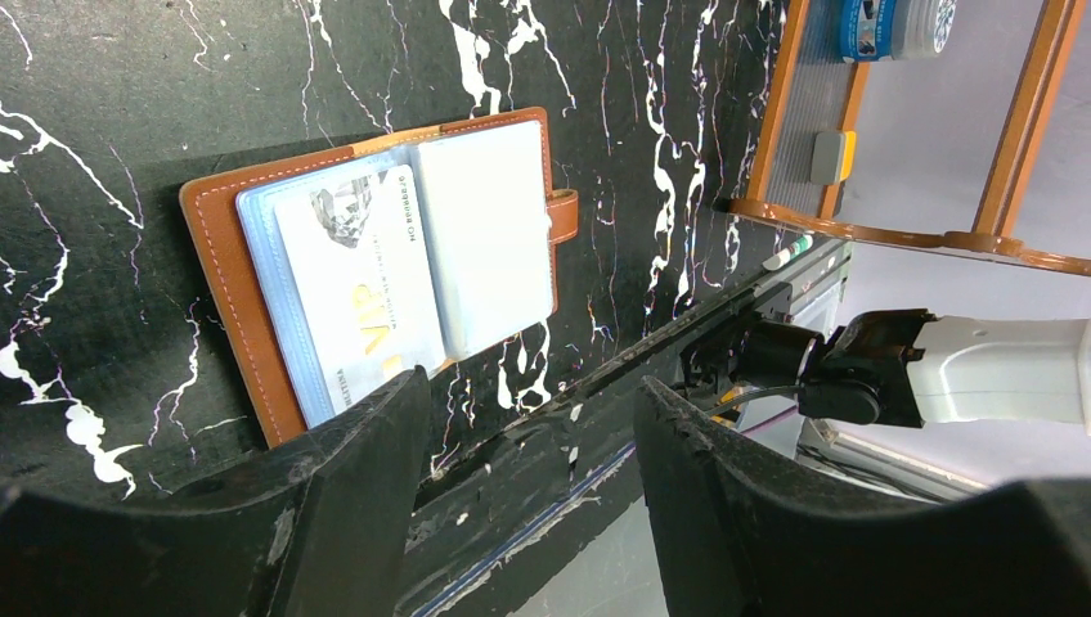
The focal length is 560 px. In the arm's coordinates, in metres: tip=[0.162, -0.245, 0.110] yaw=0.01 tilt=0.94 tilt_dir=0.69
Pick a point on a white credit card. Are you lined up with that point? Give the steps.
White credit card: pixel (350, 215)
Going straight down, the gripper lands at: (365, 311)
Offset right in the image ≈ -0.003 m
Offset up in the image ≈ 0.035 m
Image right, in the arm's axes = (cos(yaw), sin(yaw)) = (cos(0.01), sin(0.01)) = (1.000, 0.010)
Image up, in the arm's axes = (-sin(yaw), cos(yaw)) = (-0.010, 1.000)
Move = offset right · image right + offset up · image up = -0.003 · (1.000, 0.010) + 0.035 · (-0.010, 1.000) = (-0.003, 0.035) m
New position = tip + move = (0.162, -0.245) + (-0.003, 0.035) = (0.159, -0.210) m
Distance to move = √((-0.003)² + 0.035²) = 0.035 m
Lined up (within 0.02 m)? 0.035 ≥ 0.02, so no
